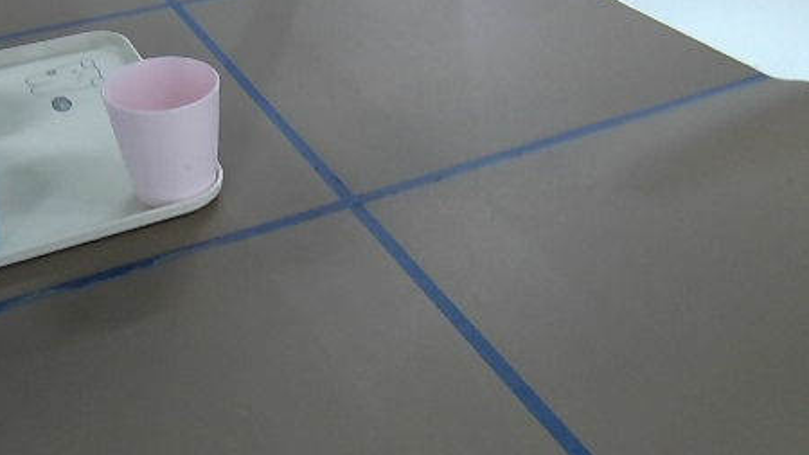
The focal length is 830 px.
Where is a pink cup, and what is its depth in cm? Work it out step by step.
Location: (162, 148)
Edge pixels: (152, 59), (194, 194)
Apparent span = sqrt((194 - 152)^2 + (194 - 59)^2) = 141 px
Physical span ≈ 9.7 cm
Distance = focal length * physical span / apparent span = 830 * 9.7 / 141 = 57.1 cm
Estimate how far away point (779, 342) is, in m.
0.458
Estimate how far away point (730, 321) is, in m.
0.473
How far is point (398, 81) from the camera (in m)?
0.715
